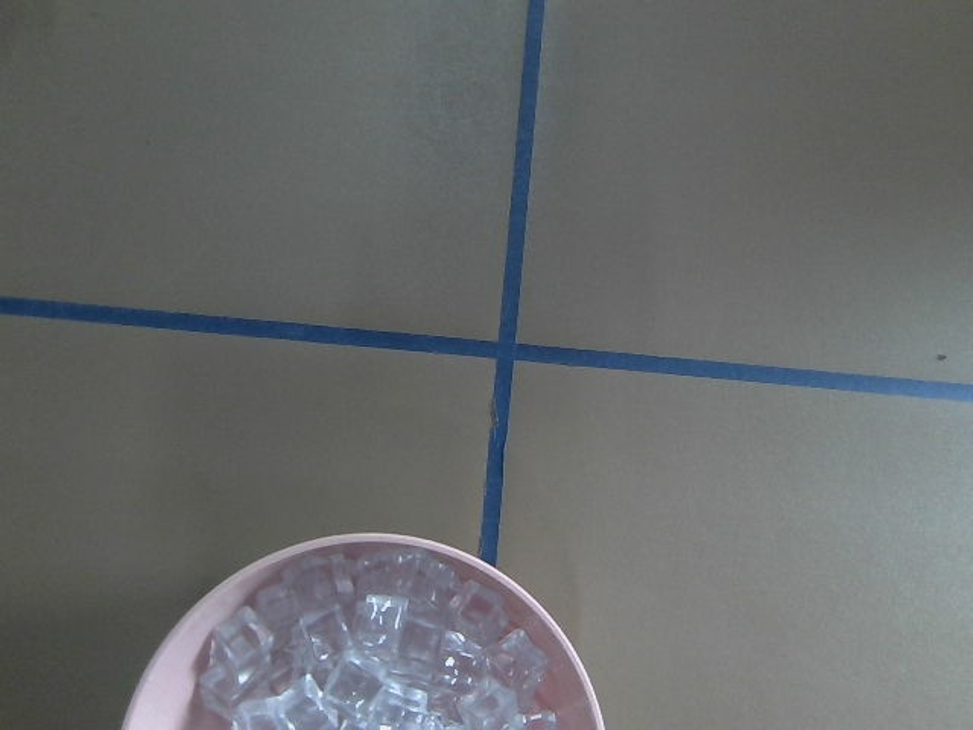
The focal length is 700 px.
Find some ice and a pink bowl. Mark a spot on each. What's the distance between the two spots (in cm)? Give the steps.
Ice: pixel (478, 612), depth: about 34.1 cm
Pink bowl: pixel (167, 703), depth: about 31.0 cm
Offset in the image plane: about 14.0 cm
Depth offset = 34.1 - 31.0 = 3.1 cm
Distance = sqrt(offset in the image plane^2 + depth offset^2) = sqrt(14.0^2 + 3.1^2) = 14.3 cm
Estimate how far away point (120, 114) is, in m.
0.413
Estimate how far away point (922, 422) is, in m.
0.418
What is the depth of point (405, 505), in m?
0.395
